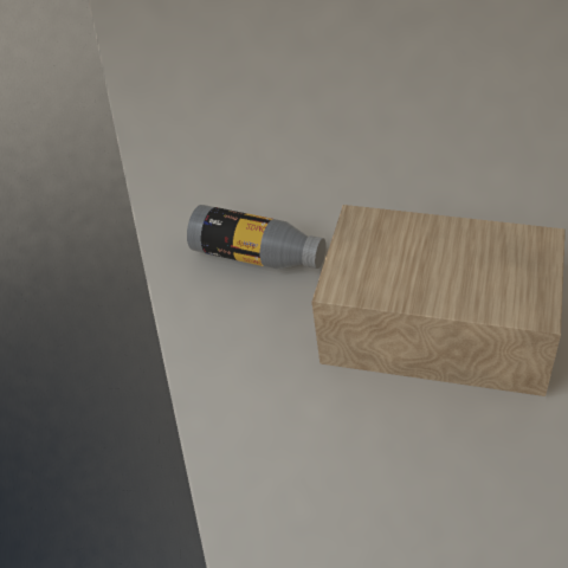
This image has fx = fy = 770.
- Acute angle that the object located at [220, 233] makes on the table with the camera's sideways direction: 22 degrees
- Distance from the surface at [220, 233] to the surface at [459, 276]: 244 millimetres
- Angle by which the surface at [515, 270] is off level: 0 degrees
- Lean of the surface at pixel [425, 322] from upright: 1 degree
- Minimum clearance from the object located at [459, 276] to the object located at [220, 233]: 23 millimetres
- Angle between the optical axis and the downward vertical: 43 degrees
